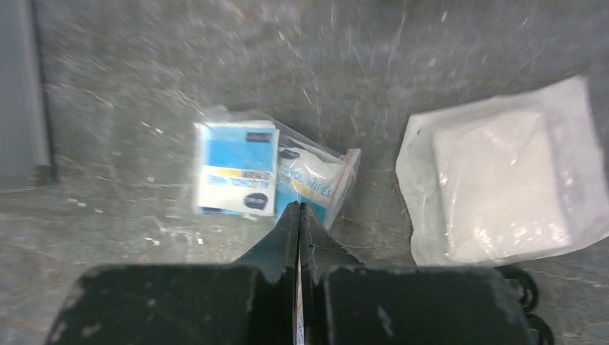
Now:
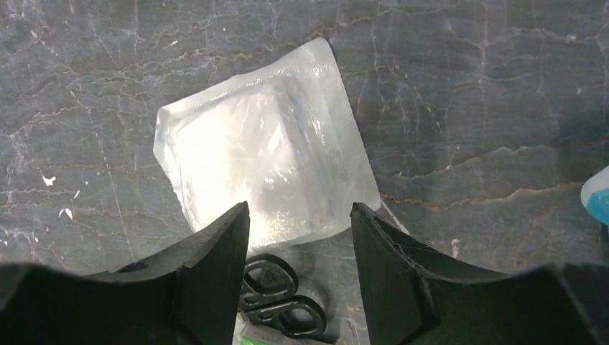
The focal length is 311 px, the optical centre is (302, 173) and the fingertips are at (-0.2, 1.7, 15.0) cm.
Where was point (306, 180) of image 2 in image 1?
[558, 196]
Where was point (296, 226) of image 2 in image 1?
[551, 240]
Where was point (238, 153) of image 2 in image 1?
[504, 165]
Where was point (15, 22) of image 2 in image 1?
[264, 24]
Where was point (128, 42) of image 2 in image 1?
[384, 56]
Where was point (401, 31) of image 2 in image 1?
out of view
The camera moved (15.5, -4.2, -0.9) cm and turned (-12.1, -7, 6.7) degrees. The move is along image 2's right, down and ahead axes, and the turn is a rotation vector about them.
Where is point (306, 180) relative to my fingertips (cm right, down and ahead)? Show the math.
Same point in image 1: (558, 196)
Lens distortion: small
Without the rotation = (558, 196) rotated by (12.1, 7, -6.7) degrees = (632, 92)
Parallax in x = 632 - 306 = 326 px
Pixels from centre = 632 - 302 = 330 px
Depth = (focal length * move right - pixels from centre * move ahead) / parallax = (311 * 15.5 - 330 * (-0.9)) / 326 = (4820.5 - (-297)) / 326 = 5117.5 / 326 = 15.7 cm
Right of the camera = (x - centre x) * depth / focal length = (306 - 302) * 15.7 / 311 = 0.2 cm
Down from the camera = (y - centre y) * depth / focal length = (180 - 173) * 15.7 / 311 = 0.4 cm
Offset = (right, down, depth) - fingertips = (0.2, 0.4, 15.7) - (-0.2, 1.7, 15.0) = (0.4, -1.3, 0.7) cm
If I closed now, would that point be between the fingertips? no
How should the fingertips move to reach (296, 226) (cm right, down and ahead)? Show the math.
Same point in image 1: (551, 240)
Lens distortion: small
Without the rotation = (551, 240) rotated by (12.1, 7, -6.7) degrees = (619, 143)
Parallax in x = 619 - 296 = 323 px
Pixels from centre = 619 - 302 = 317 px
Depth = (focal length * move right - pixels from centre * move ahead) / parallax = (311 * 15.5 - 317 * (-0.9)) / 323 = (4820.5 - (-285.3)) / 323 = 5105.8 / 323 = 15.8 cm
Right of the camera = (x - centre x) * depth / focal length = (296 - 302) * 15.8 / 311 = -0.3 cm
Down from the camera = (y - centre y) * depth / focal length = (226 - 173) * 15.8 / 311 = 2.7 cm
Offset = (right, down, depth) - fingertips = (-0.3, 2.7, 15.8) - (-0.2, 1.7, 15.0) = (-0.1, 1.0, 0.8) cm
If I closed now, would that point be between the fingertips? maybe
